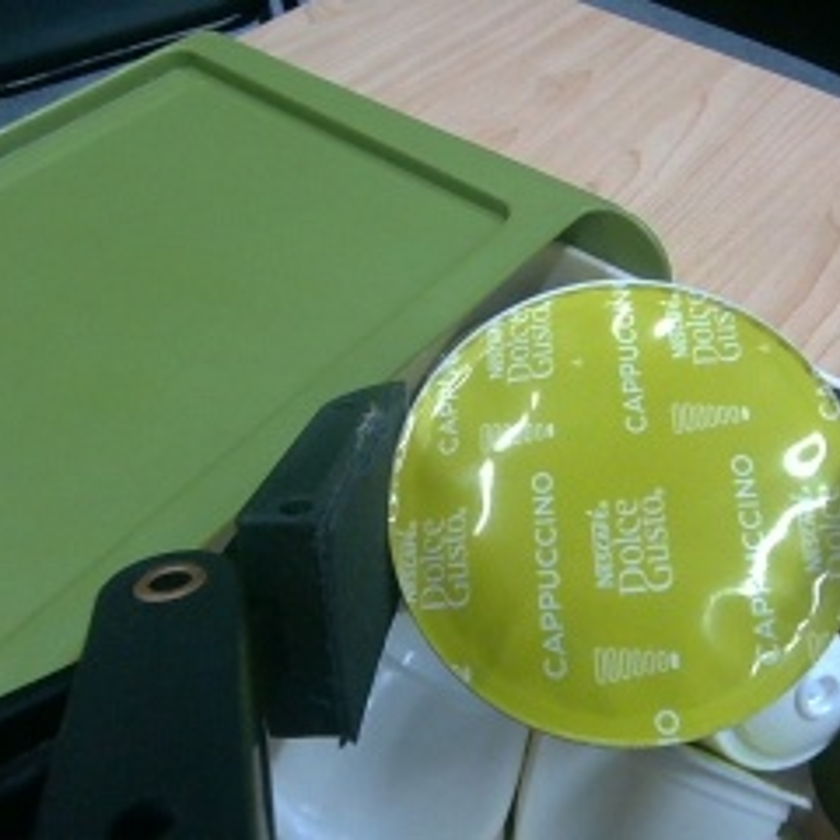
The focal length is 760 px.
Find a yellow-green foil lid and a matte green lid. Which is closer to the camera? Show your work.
Yellow-green foil lid: pixel (631, 526), depth ≈ 7.3 cm
Matte green lid: pixel (96, 306), depth ≈ 14.1 cm
Comparison: 7.3 < 14.1
Closer to the camera: yellow-green foil lid
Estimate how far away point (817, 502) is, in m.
0.07
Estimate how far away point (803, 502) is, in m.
0.07
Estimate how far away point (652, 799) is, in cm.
12.1
